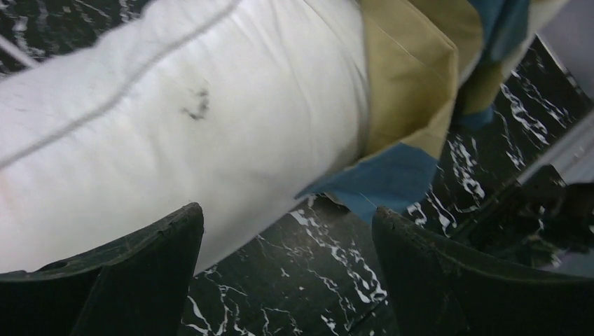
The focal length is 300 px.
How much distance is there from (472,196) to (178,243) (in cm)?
51.1

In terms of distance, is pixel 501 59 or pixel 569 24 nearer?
pixel 501 59

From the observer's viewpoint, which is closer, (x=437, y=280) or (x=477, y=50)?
(x=437, y=280)

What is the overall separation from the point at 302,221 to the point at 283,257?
0.196 ft

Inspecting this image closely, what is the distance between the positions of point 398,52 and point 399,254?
144 millimetres

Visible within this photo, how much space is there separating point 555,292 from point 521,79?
0.619 metres

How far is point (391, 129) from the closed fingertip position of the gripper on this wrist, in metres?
0.128

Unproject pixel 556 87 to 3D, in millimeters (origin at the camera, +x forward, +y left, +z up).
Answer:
(530, -470, 149)

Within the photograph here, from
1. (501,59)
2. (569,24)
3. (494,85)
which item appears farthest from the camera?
(569,24)

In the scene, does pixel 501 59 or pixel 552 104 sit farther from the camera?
pixel 552 104

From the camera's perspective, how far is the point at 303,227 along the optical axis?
1.477ft

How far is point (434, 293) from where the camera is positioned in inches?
3.31

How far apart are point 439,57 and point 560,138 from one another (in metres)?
0.517

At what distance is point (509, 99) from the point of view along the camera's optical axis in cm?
51.4

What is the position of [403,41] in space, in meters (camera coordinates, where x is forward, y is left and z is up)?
(0.193, -0.072, 0.083)

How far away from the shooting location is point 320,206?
17.91 inches

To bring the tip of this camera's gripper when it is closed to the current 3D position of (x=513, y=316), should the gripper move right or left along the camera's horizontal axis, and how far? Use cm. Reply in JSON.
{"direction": "right", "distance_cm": 4.4}

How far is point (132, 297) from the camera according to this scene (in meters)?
0.082

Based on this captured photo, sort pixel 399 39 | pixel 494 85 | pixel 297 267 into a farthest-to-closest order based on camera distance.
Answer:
pixel 297 267, pixel 494 85, pixel 399 39

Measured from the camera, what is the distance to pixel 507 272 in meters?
0.064

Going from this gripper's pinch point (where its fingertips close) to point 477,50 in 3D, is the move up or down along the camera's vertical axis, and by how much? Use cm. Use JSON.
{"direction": "up", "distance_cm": 12.2}

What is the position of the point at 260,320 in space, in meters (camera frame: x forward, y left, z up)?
(0.435, 0.044, -0.216)

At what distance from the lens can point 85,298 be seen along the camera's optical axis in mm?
64

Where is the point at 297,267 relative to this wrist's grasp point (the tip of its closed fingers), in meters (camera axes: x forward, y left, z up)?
(0.297, -0.011, -0.125)

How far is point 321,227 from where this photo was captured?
0.454 meters

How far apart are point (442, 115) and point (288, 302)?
35.0 centimetres

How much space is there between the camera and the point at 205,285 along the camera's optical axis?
425 millimetres
